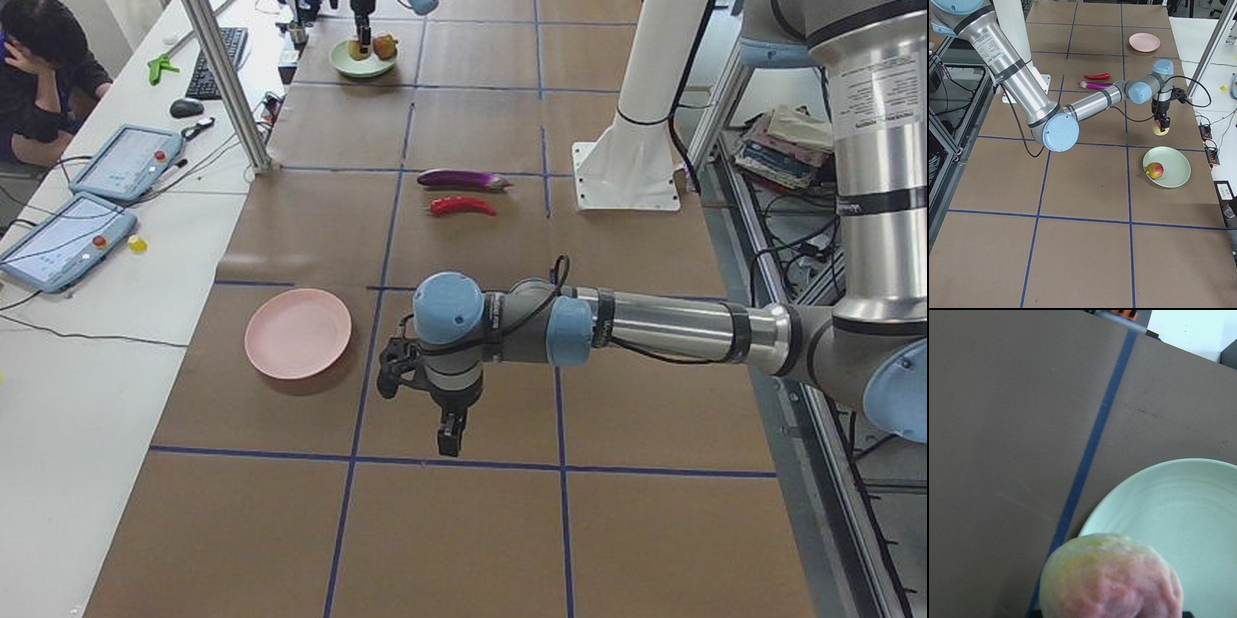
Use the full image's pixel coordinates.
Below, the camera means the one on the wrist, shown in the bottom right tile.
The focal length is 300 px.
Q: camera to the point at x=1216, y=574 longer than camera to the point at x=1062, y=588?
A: yep
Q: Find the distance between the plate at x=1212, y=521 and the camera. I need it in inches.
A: 10.8
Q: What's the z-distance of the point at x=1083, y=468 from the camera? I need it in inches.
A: 10.8
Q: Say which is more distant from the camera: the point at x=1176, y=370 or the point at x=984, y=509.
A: point at x=1176, y=370
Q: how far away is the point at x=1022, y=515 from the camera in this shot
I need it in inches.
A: 10.3
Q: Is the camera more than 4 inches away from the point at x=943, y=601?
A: yep
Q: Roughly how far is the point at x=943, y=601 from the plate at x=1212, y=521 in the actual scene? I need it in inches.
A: 9.6
